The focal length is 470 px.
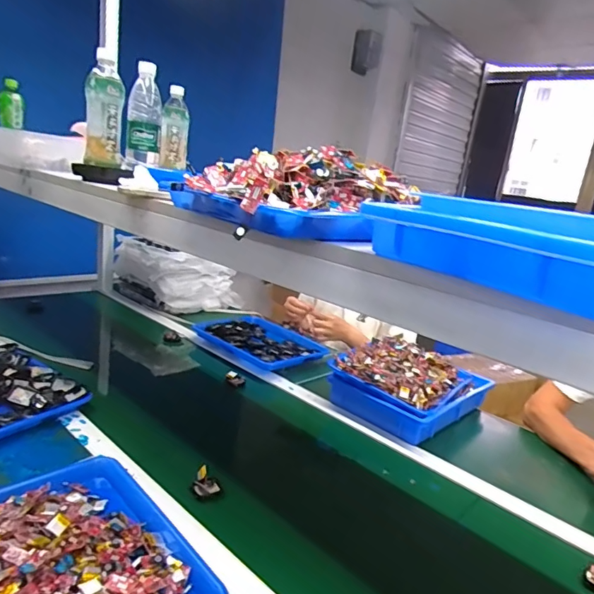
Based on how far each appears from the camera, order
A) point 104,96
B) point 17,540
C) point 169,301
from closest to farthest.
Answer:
point 17,540, point 104,96, point 169,301

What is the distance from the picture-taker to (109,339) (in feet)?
5.379

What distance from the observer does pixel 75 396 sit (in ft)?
2.837

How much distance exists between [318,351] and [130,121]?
2.216 feet

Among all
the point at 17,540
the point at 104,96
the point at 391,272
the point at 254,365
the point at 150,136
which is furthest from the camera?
the point at 254,365

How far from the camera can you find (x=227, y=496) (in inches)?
26.97

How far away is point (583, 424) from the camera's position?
0.979 m

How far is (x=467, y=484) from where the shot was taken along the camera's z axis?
763 mm

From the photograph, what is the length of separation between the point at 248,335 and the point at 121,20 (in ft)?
3.249

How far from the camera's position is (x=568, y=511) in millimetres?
822

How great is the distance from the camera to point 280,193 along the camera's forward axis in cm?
44.4

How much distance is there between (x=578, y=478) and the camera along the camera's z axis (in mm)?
863

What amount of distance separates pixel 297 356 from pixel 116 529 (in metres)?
0.640

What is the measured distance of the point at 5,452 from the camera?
0.726 metres

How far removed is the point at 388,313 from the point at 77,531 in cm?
44.2

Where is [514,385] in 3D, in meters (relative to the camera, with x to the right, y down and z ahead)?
(1.121, 0.455, 2.395)

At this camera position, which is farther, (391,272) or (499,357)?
(391,272)

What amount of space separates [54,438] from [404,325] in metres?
0.660

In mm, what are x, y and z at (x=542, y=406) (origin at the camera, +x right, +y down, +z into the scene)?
(525, 235, 994)

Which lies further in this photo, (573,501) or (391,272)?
(573,501)

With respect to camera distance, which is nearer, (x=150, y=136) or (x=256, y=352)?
(x=150, y=136)

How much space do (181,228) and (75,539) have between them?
1.254ft

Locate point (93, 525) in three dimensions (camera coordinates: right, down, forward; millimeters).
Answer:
(-241, 271, 554)
